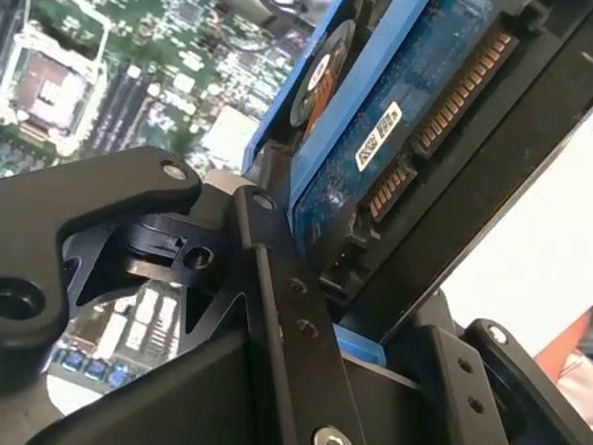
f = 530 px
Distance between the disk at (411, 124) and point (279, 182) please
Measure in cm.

4.7 cm

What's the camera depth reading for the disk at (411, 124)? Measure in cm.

10.3 cm

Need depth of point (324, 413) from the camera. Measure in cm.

7.1 cm

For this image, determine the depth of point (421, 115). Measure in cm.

10.1 cm

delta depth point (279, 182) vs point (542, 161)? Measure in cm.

4.6 cm

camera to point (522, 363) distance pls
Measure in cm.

11.2 cm

